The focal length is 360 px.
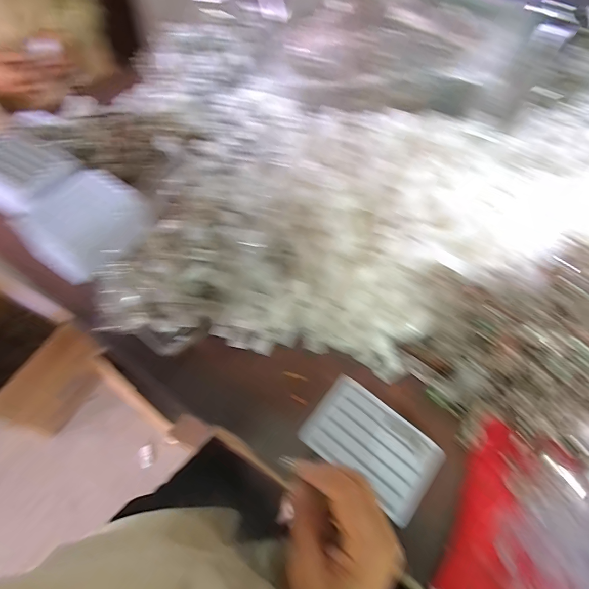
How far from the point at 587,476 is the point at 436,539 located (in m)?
0.185

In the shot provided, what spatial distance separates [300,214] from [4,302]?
1.088 metres

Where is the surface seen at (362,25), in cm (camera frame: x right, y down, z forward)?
(10.1, -40.2, 53.1)

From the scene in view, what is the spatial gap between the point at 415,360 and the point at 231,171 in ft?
1.389

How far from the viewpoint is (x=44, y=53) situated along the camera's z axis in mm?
697

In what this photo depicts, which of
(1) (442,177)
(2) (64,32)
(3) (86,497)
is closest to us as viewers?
(1) (442,177)

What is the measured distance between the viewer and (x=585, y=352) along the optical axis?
384 millimetres

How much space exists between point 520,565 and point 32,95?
107.9 cm

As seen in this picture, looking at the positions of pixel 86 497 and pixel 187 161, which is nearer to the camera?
pixel 187 161

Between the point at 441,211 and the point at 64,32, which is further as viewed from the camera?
the point at 64,32

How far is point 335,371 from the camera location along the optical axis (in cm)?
45.0

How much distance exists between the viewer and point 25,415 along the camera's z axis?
869mm

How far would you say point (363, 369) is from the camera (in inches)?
17.81

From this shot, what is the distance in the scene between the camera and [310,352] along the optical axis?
463 mm

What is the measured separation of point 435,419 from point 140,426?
2.940ft

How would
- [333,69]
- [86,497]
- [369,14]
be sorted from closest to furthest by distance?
[369,14], [333,69], [86,497]

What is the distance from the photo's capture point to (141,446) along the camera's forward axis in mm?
1018

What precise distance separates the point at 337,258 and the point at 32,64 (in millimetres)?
719

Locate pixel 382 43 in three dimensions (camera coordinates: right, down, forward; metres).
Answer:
(0.132, -0.376, 0.533)

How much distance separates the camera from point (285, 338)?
467 millimetres

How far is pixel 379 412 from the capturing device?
1.397 feet

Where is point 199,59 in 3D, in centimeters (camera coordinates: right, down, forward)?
(-19.1, -46.9, 71.1)

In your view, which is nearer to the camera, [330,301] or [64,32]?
[330,301]
